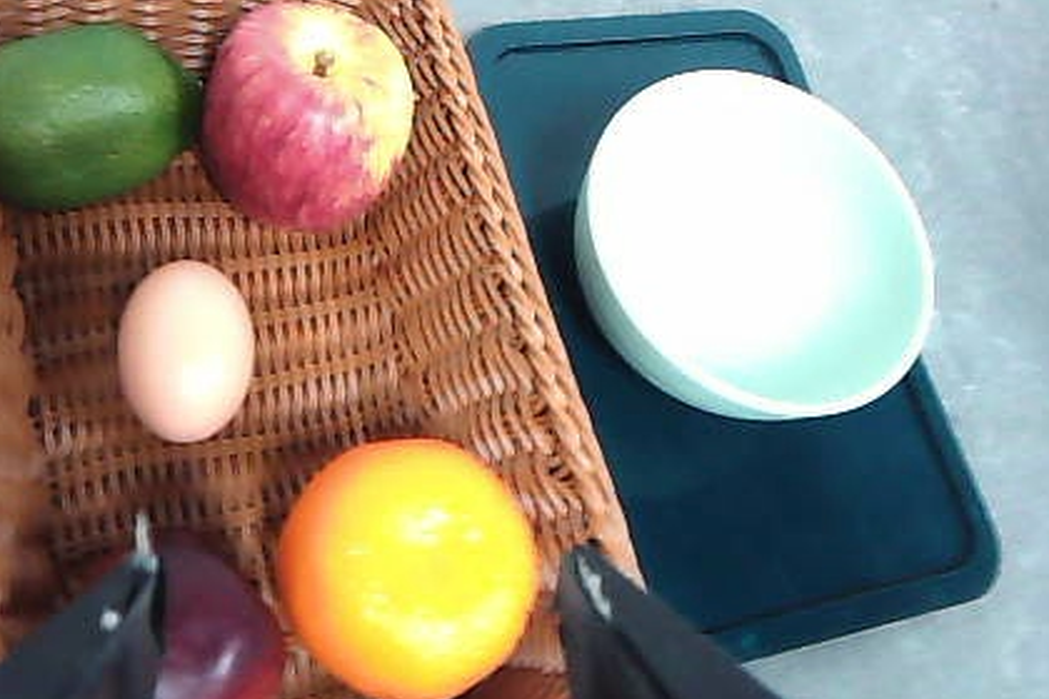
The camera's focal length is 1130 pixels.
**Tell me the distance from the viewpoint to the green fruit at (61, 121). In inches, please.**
Roughly 13.9 in from the viewpoint.

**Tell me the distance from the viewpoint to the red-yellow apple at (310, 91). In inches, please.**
Roughly 14.1 in from the viewpoint.

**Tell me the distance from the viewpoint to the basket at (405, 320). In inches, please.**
Roughly 16.2 in from the viewpoint.

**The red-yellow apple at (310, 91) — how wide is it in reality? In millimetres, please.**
It measures about 67 mm.

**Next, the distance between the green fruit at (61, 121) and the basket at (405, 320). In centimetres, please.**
It's about 13.8 cm.

